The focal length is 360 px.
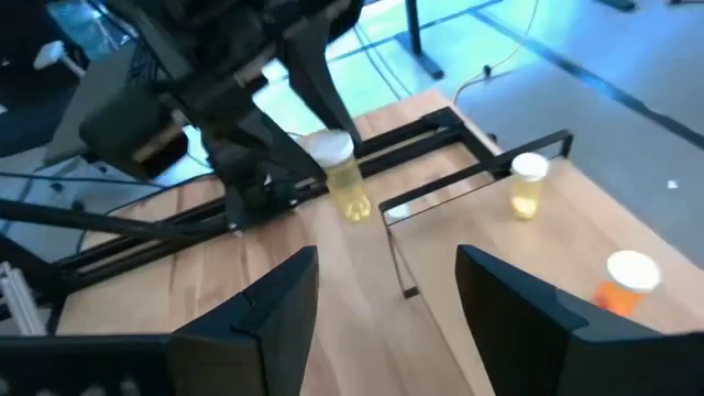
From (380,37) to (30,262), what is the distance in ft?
9.07

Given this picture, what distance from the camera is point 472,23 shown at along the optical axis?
2.66 meters

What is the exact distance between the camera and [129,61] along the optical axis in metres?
1.03

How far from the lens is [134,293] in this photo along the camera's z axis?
559 millimetres

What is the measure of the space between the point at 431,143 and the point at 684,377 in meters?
0.60

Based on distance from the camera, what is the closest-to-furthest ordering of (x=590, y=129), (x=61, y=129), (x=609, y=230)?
(x=609, y=230) → (x=61, y=129) → (x=590, y=129)

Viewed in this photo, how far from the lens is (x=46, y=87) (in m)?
2.02

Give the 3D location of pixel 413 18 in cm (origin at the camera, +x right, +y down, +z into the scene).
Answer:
(36.6, -122.0, 239.5)

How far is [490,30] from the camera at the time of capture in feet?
8.33

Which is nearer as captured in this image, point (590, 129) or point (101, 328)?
point (101, 328)

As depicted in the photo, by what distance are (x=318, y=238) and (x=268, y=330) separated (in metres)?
0.50

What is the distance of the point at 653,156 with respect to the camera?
1527 millimetres

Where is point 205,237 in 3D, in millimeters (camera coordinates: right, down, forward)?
(-259, 65, 598)

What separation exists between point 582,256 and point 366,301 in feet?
0.86

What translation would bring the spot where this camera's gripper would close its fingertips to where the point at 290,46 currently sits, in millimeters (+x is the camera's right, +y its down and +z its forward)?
(-48, -103, 88)

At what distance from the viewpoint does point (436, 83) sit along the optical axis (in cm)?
225.4

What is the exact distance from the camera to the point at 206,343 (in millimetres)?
41

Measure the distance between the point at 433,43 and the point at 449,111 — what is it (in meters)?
2.19

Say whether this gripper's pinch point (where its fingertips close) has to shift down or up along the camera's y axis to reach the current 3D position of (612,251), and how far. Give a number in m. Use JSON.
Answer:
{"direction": "down", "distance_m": 0.025}

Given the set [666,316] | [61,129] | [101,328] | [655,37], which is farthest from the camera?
[655,37]

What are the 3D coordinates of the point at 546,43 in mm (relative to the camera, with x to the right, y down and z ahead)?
(1210, -1002, 2279)

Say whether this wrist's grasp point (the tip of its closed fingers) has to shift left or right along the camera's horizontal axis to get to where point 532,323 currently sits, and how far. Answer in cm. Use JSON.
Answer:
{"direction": "right", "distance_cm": 2.3}

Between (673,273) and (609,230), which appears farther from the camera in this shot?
(609,230)

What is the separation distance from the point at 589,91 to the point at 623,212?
1.96 metres

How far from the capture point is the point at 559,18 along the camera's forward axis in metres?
2.45

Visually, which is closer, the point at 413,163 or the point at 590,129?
the point at 413,163

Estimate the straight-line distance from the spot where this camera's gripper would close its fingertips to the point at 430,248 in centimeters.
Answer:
22.6
